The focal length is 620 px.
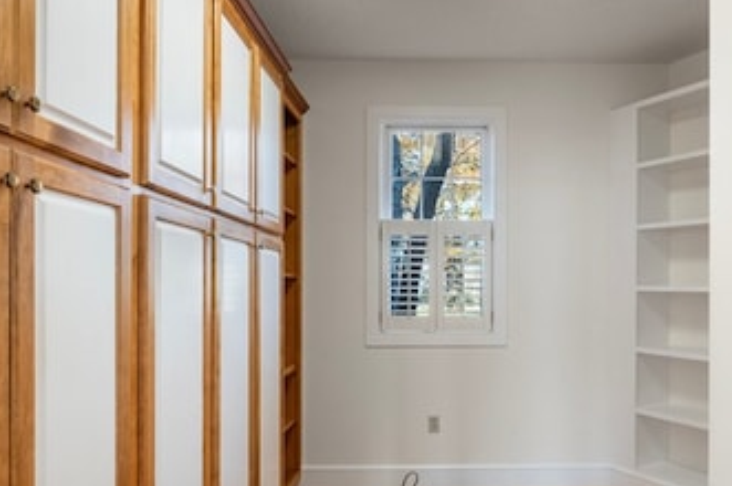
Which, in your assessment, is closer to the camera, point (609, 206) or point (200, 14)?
point (200, 14)

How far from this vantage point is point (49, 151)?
1.27 meters

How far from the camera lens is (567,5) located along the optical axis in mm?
2943

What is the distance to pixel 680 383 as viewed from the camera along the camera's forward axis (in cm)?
331

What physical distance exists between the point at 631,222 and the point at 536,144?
729 mm

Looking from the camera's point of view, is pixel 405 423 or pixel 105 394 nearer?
pixel 105 394

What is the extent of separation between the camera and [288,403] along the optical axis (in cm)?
351

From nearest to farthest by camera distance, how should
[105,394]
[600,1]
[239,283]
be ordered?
[105,394] < [239,283] < [600,1]

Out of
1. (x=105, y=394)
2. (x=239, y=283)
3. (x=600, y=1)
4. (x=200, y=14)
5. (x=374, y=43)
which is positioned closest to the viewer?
(x=105, y=394)

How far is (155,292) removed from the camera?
5.45 feet

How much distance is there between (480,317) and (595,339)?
2.31 feet

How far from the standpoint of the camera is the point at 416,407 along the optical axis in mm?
3621

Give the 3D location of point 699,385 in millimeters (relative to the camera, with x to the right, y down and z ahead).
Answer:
(1870, 796, 3193)

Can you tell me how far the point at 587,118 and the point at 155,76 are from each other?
8.88ft

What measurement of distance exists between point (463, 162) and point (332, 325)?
1.27m

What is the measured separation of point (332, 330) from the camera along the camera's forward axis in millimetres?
3716

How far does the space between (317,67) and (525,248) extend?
1.64 m

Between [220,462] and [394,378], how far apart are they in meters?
1.66

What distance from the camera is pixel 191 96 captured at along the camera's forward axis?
1949 mm

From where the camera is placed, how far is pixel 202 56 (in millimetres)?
2042

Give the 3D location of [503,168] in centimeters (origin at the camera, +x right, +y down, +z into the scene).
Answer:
(84, -44, 368)

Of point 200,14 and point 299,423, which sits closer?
point 200,14

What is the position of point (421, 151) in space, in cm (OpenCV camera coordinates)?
(36, -55, 384)
